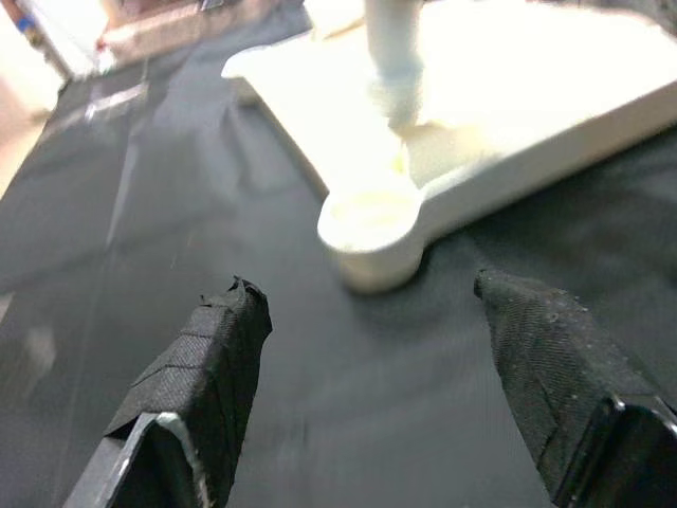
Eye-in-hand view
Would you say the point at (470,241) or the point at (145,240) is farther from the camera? The point at (145,240)
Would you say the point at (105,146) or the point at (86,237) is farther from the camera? The point at (105,146)
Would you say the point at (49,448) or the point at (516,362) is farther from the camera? The point at (49,448)
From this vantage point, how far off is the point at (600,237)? 23.0 centimetres
